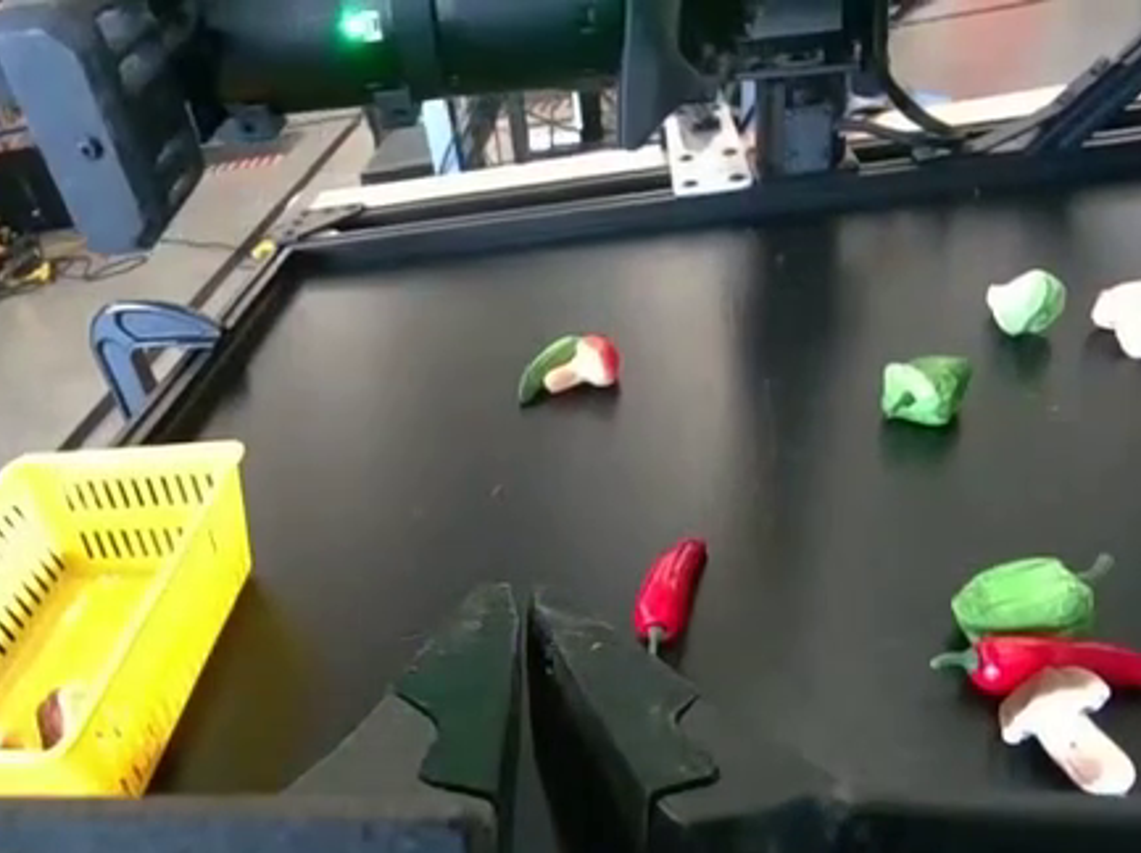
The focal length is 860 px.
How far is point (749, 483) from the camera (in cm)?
34.4
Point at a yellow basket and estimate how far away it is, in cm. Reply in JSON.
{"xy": [67, 593], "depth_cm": 37.1}
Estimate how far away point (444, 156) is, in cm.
159.3
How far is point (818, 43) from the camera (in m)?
0.488
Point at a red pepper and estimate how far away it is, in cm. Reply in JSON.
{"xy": [1005, 659], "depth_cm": 24.0}
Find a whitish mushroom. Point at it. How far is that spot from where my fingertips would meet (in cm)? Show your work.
Where the fingertips would meet: at (530, 630), depth ≈ 11.0 cm
Whitish mushroom: at (1052, 701), depth ≈ 22.5 cm
Forward = object depth - fingertip depth = 22.5 - 11.0 = 11.5 cm
Right of the fingertips ≈ 15.0 cm
Down from the fingertips ≈ 4.0 cm
Straight-line distance = √(forward² + right² + down²) = √(11.5² + 15.0² + 4.0²) = 19.3 cm
